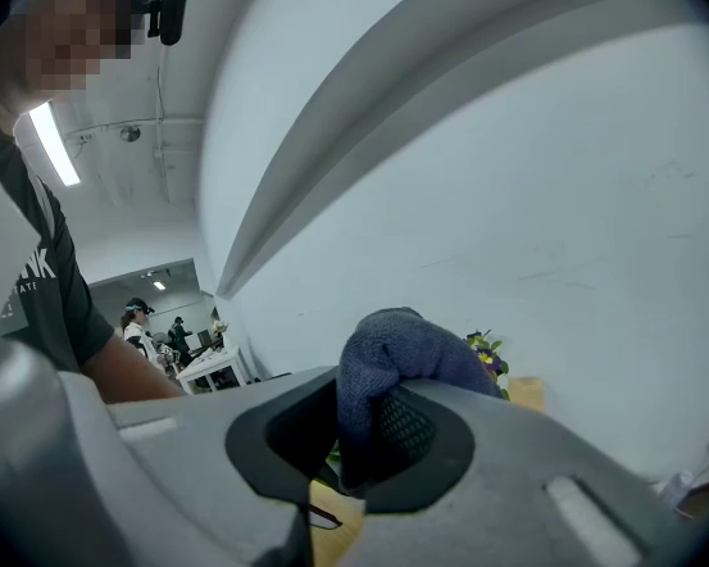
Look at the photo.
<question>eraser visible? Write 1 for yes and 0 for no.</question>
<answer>0</answer>
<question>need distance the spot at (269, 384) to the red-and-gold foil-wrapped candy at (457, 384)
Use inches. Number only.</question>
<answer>not in frame</answer>
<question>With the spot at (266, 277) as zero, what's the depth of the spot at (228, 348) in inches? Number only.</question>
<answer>29.1</answer>
